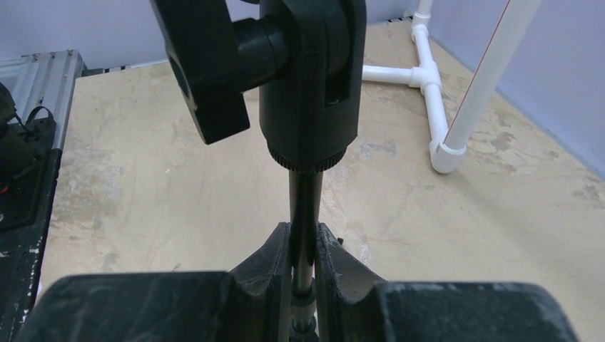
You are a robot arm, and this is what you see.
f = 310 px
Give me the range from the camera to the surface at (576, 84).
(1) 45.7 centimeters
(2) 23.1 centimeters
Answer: 1
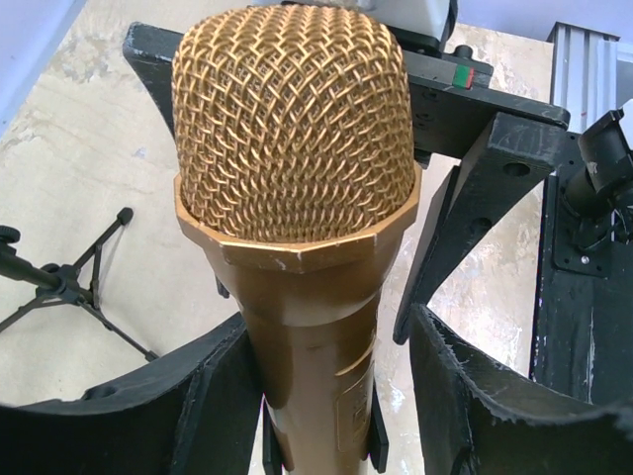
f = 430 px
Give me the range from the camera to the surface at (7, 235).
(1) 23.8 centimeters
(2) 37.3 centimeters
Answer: 2
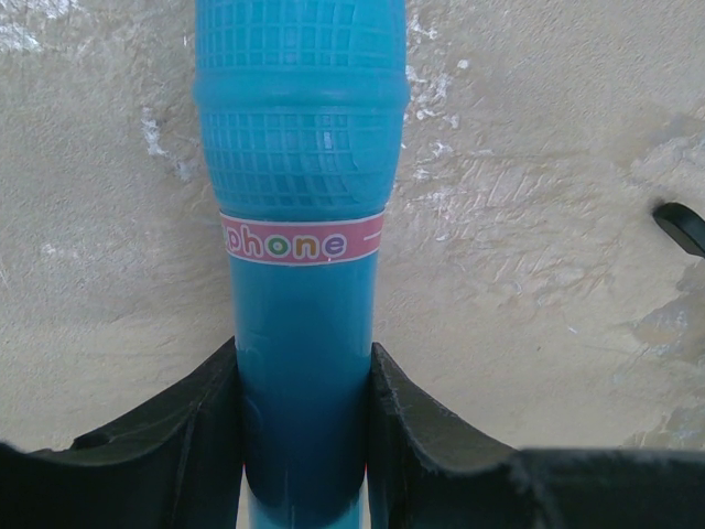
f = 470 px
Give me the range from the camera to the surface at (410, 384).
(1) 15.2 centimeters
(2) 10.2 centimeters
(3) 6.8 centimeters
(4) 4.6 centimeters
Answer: 2
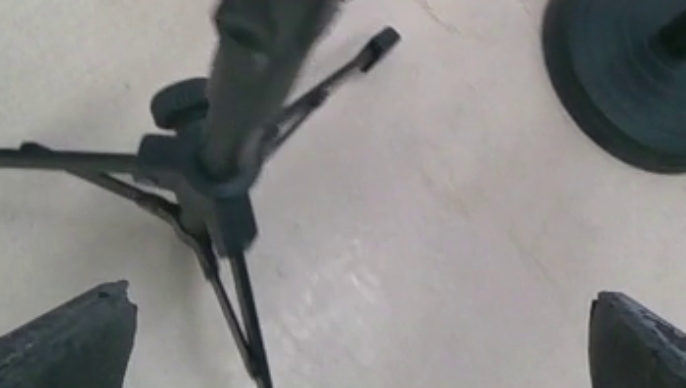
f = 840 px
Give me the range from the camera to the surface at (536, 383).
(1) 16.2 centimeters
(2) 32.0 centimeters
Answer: 2
